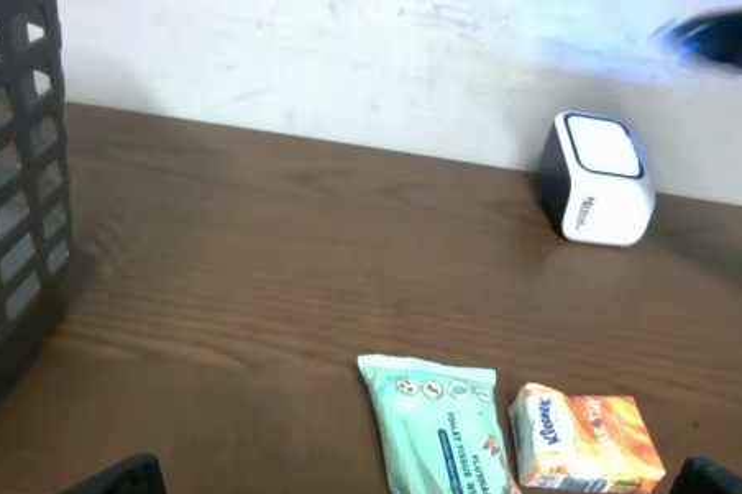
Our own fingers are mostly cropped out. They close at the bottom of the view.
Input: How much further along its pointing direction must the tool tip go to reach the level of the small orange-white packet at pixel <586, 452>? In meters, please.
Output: around 0.142 meters
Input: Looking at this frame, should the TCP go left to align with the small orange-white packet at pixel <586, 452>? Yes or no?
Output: no
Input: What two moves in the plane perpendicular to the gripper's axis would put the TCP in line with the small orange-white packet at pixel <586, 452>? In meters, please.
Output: right: 0.090 meters / down: 0.122 meters
